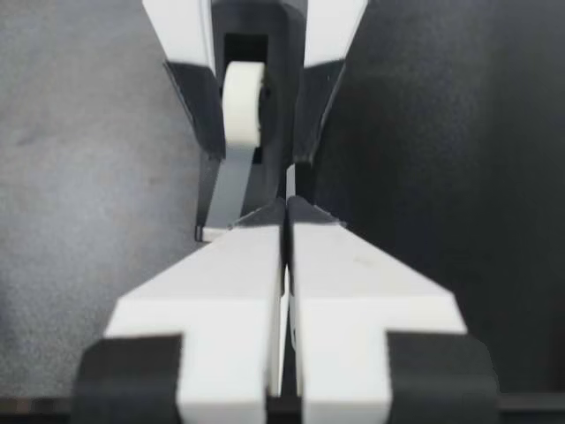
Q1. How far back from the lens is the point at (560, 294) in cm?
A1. Approximately 36.1 cm.

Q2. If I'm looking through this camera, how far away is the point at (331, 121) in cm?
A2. Approximately 39.0 cm.

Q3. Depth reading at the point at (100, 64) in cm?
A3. Approximately 41.3 cm.

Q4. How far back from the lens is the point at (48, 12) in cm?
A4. Approximately 42.2 cm.

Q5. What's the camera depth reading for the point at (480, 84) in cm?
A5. Approximately 38.0 cm.

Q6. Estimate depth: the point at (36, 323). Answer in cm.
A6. Approximately 39.7 cm.

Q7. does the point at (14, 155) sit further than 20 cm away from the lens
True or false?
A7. True.

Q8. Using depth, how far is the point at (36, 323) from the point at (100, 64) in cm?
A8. Approximately 19.3 cm.

